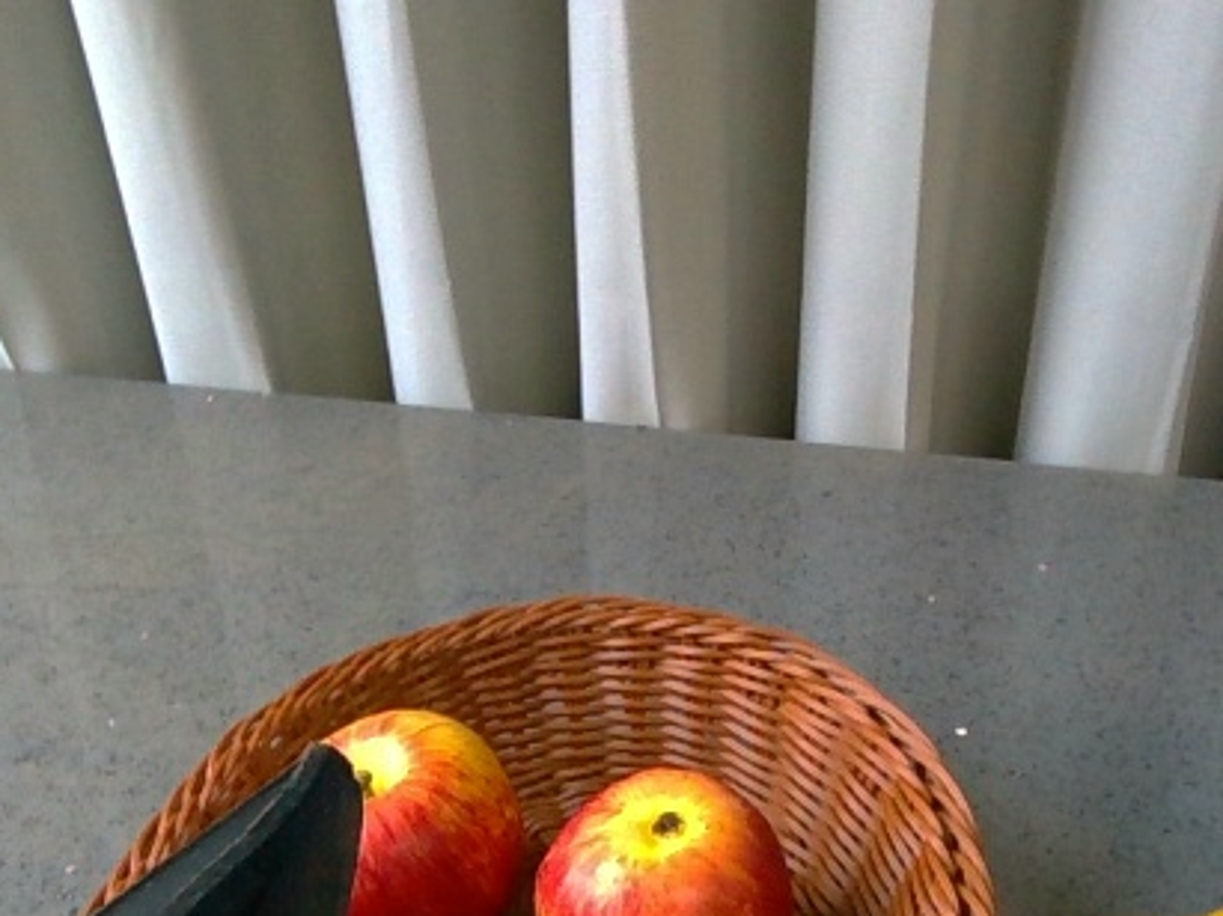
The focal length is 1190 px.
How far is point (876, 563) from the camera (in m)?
0.570
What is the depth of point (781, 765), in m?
0.386
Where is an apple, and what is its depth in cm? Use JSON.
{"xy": [668, 902], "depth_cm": 28.9}
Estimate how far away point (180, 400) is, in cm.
71.9
